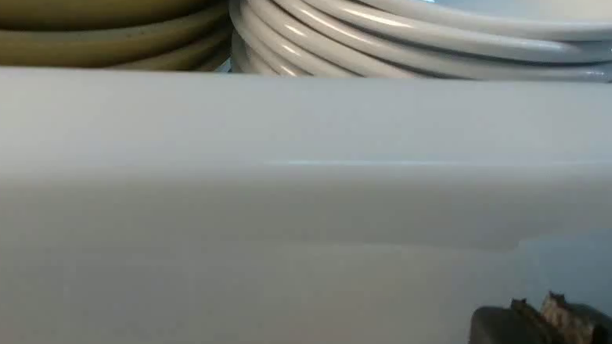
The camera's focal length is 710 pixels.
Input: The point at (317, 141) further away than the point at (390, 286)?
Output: no
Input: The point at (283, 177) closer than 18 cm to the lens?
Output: yes
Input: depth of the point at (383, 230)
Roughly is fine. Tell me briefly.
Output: Looking through the camera, the point at (383, 230) is about 14 cm away.
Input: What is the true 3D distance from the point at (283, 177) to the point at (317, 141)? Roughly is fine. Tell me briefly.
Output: Between the point at (283, 177) and the point at (317, 141), the distance is 1 cm.
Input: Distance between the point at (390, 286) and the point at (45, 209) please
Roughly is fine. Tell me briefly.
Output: Straight-line distance, the point at (390, 286) to the point at (45, 209): 8 cm.
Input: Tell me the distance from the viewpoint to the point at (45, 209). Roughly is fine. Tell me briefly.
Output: Looking through the camera, the point at (45, 209) is about 12 cm away.
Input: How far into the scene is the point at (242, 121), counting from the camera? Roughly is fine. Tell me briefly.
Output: Measured from the camera, the point at (242, 121) is 13 cm away.
